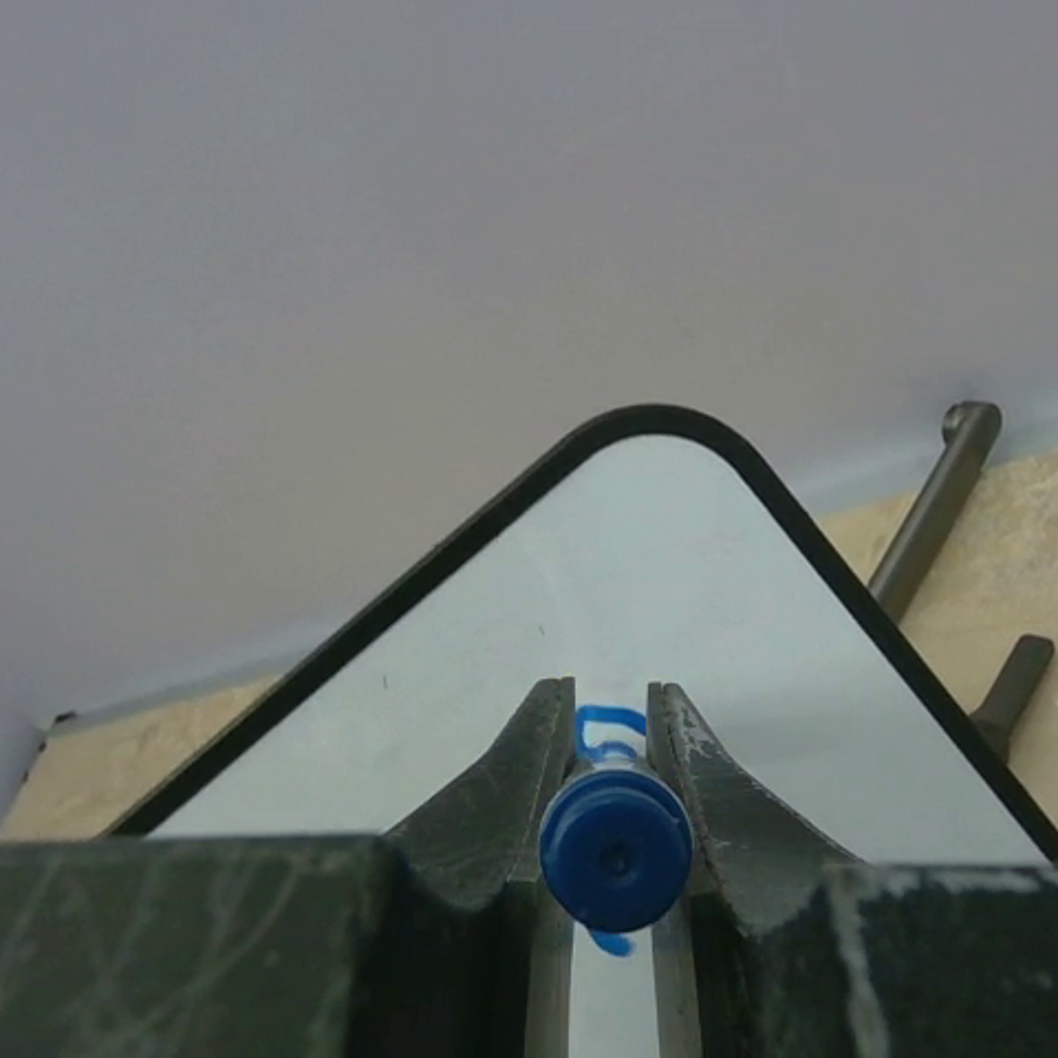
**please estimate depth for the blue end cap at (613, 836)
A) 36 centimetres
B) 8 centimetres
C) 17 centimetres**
B

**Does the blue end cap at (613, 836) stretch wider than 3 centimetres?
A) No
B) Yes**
A

